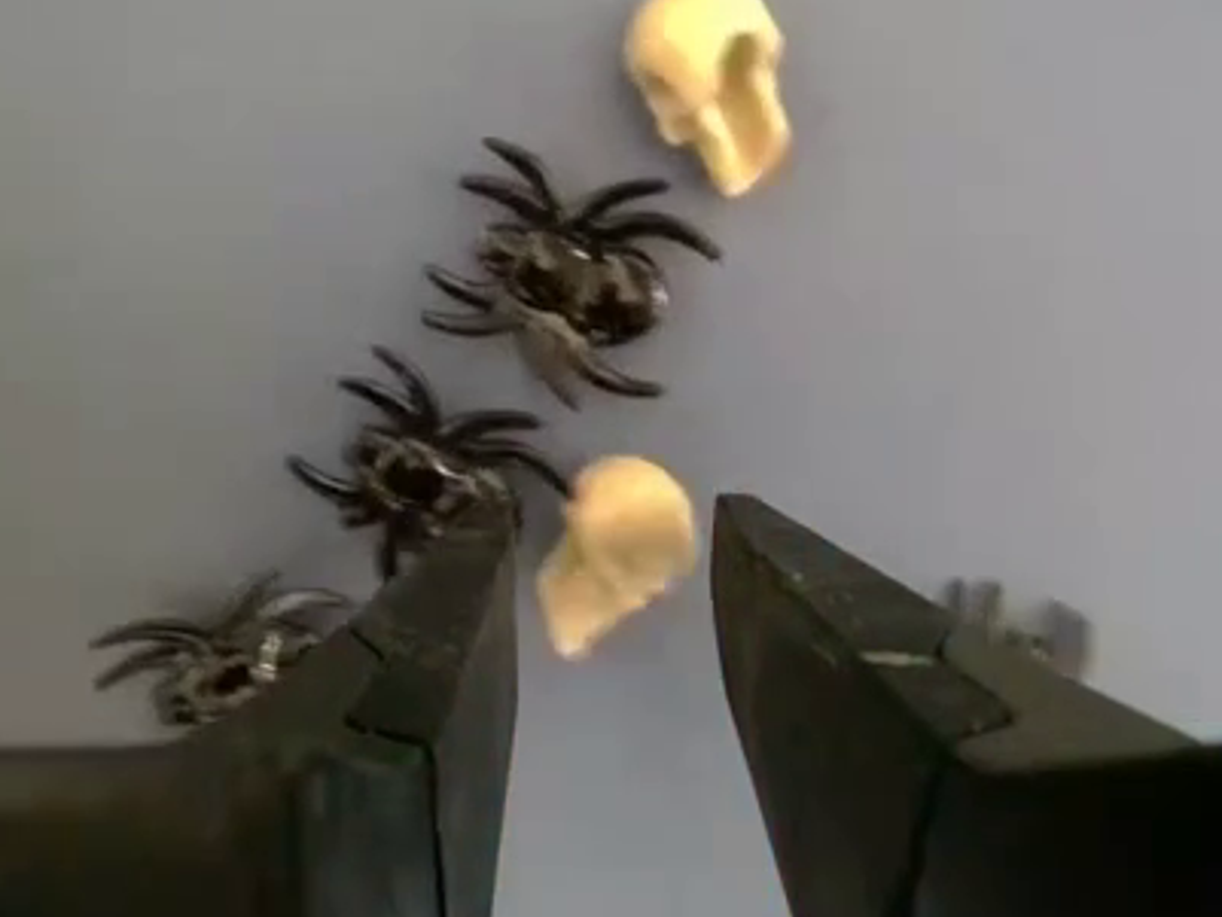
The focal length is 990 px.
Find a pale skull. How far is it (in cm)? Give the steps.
Location: (705, 38)
Edge pixels: (653, 113), (781, 49)
Size in the image = sqrt((781 - 653)^2 + (113 - 49)^2) = 143 px
Real size ≈ 1.5 cm
Distance = focal length * real size / size in the image = 990 * 1.5 / 143 = 10.4 cm
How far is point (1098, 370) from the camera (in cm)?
13.6
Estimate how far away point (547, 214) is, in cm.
11.9
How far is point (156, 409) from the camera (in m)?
0.118
